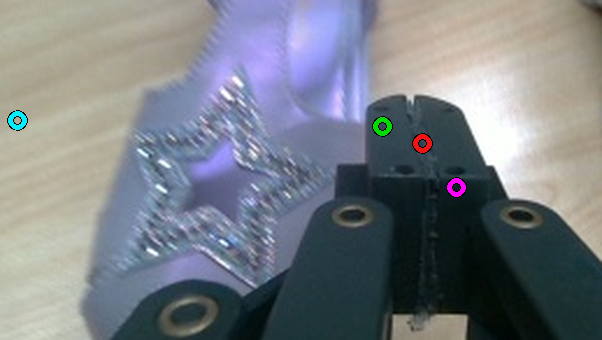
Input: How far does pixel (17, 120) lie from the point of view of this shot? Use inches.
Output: 7.1
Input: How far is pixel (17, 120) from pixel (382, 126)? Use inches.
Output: 5.4
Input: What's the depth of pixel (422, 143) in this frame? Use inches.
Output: 3.6
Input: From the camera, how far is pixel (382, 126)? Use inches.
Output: 3.9
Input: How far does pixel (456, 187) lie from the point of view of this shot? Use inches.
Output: 3.2
